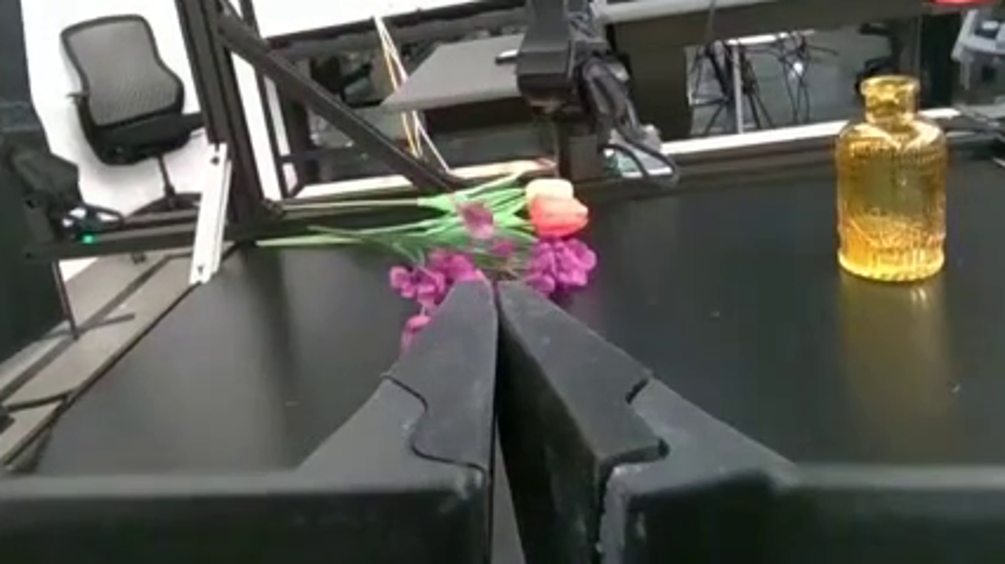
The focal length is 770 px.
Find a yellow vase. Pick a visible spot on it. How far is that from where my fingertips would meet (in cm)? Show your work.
Where the fingertips would meet: at (508, 317), depth ≈ 10.9 cm
Yellow vase: at (892, 145), depth ≈ 49.3 cm
Forward = object depth − fingertip depth = 49.3 − 10.9 = 38.4 cm
Right of the fingertips ≈ 28.5 cm
Down from the fingertips ≈ -4.5 cm
Distance = √(forward² + right² + down²) = √(38.4² + 28.5² + (-4.5)²) = 48.0 cm
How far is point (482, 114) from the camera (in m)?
1.15
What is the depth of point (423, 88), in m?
1.24
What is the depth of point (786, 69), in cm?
314.1
